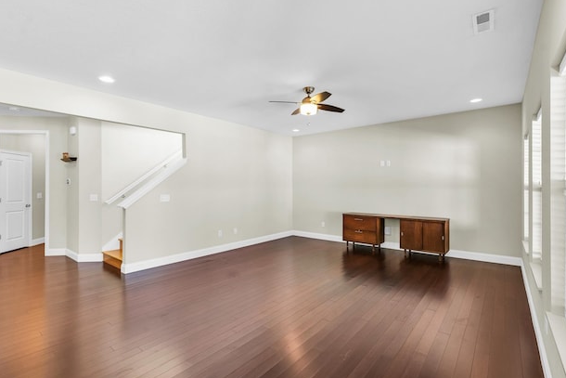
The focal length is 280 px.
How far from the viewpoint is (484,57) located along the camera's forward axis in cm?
287

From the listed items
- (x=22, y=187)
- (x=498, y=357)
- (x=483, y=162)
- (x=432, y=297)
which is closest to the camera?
(x=498, y=357)

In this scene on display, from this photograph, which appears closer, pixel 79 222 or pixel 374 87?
pixel 374 87

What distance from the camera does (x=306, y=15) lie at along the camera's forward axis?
221 cm

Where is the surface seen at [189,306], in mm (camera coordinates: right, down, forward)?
(-1038, 1315, 3122)

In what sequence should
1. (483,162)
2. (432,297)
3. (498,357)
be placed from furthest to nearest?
(483,162) > (432,297) > (498,357)

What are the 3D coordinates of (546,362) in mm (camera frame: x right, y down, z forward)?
(1824, 1197, 1889)

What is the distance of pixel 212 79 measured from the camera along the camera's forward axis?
11.7 ft

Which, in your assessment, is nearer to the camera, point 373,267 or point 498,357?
point 498,357

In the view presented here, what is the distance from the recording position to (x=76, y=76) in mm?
3428

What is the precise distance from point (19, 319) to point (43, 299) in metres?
0.53

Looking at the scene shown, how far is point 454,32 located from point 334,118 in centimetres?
310

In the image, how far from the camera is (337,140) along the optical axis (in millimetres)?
6680

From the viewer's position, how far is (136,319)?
2837 millimetres

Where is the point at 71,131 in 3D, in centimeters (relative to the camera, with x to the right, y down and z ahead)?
(-393, -108, 523)

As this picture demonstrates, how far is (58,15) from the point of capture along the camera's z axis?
225cm

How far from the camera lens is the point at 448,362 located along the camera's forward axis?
6.87 ft

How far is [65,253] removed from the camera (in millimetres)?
5484

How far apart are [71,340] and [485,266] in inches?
220

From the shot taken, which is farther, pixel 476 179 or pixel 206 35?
pixel 476 179

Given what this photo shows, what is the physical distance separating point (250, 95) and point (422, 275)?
3.73m

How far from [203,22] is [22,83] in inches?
102

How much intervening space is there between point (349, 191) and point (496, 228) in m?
2.84
